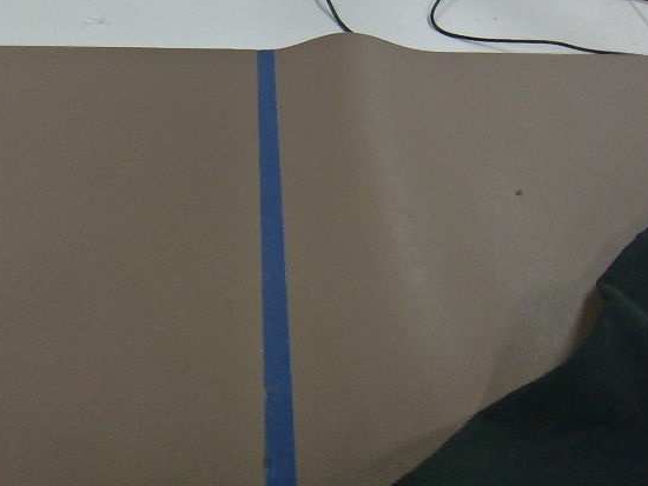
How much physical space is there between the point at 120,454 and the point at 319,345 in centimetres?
8.0

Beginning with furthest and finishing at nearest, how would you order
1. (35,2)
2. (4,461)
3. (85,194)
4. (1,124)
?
(35,2)
(1,124)
(85,194)
(4,461)

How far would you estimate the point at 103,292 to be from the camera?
8.59 inches

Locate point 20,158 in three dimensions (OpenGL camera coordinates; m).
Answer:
(-0.146, 0.041, -0.258)

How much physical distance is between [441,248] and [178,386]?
0.413 feet

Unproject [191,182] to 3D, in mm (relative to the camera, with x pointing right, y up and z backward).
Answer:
(-63, 28, -258)

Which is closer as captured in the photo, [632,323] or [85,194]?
[632,323]

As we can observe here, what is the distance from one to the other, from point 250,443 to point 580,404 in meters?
0.12

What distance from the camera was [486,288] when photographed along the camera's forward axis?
0.771 feet

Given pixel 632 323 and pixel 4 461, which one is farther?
pixel 632 323

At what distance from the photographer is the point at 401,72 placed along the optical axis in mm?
321

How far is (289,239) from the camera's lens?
24.2 cm

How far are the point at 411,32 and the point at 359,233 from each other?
14.44 inches

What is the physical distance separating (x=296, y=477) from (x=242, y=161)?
0.15 meters

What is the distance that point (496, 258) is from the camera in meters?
0.25

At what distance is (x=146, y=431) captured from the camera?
0.19m

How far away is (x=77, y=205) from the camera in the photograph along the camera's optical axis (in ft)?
0.80

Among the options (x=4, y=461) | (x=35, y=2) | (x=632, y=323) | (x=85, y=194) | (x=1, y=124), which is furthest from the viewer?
(x=35, y=2)

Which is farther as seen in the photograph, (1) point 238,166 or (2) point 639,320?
(1) point 238,166

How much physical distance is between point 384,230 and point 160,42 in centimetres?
35.1

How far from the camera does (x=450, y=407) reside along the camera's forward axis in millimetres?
202

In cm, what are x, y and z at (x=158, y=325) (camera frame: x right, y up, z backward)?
(-6.5, -3.2, -21.1)

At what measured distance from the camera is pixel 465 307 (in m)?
0.23
